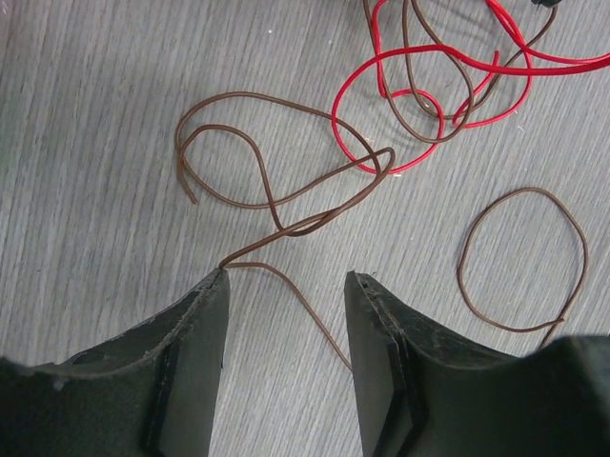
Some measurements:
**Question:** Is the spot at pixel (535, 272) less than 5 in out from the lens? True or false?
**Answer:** false

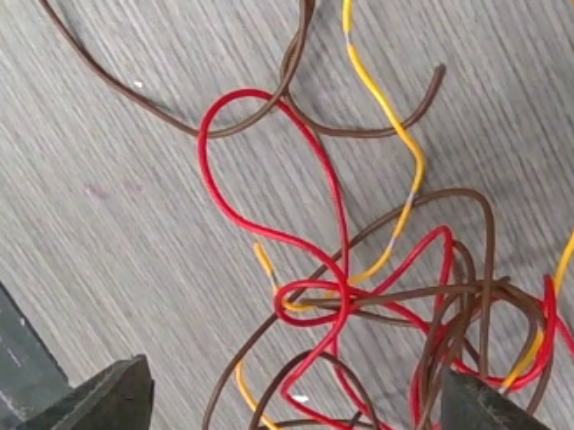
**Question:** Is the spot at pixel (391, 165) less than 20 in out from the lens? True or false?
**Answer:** true

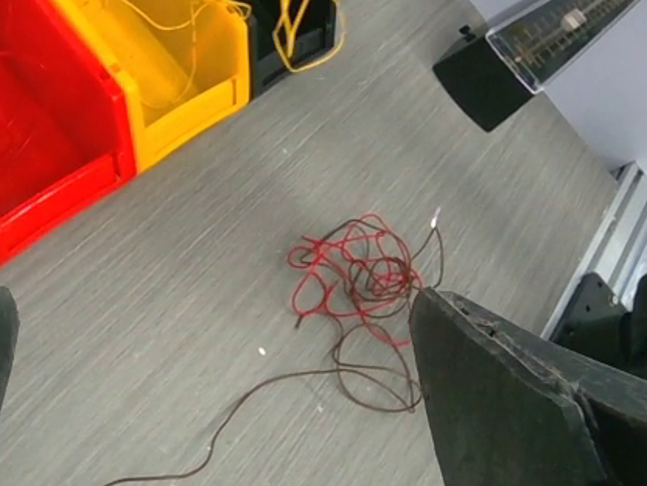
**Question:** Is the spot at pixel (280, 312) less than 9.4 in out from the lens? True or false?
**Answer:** false

